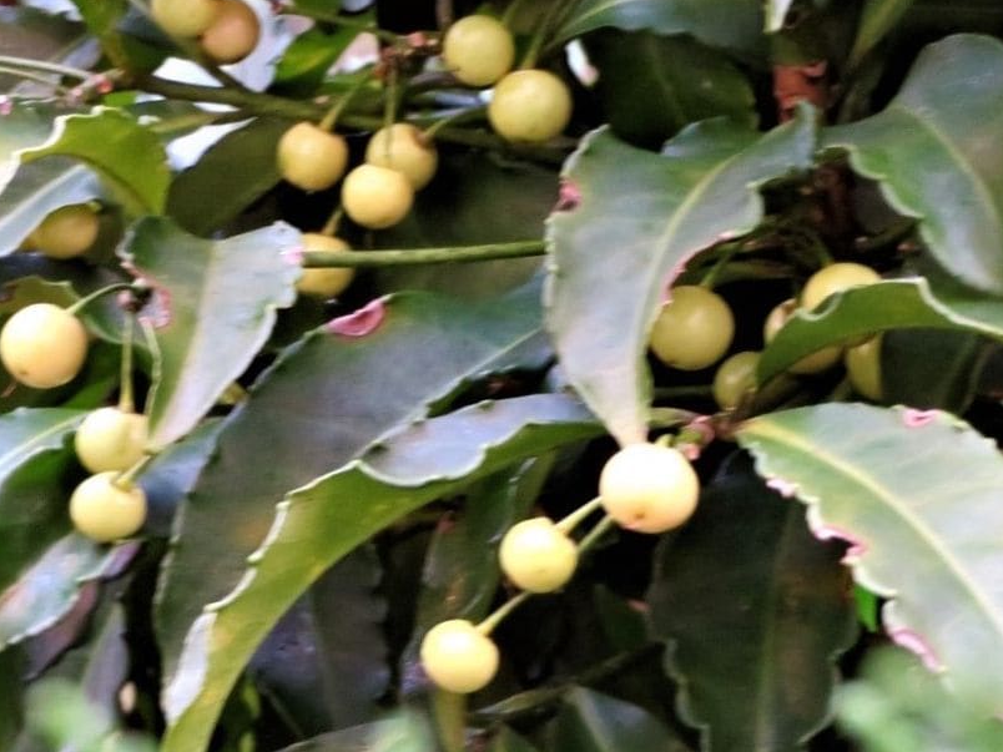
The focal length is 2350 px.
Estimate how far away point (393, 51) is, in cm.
24.8
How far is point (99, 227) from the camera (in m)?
0.25
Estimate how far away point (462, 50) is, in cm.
24.1
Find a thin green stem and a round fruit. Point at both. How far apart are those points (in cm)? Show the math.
Thin green stem: at (422, 256), depth ≈ 23.1 cm
Round fruit: at (648, 488), depth ≈ 20.1 cm
Difference in the image plane ≈ 2.6 cm
Depth difference = 23.1 − 20.1 = 3.0 cm
Straight-line distance = √(difference in the image plane² + depth difference²) = √(2.6² + 3.0²) = 4.0 cm
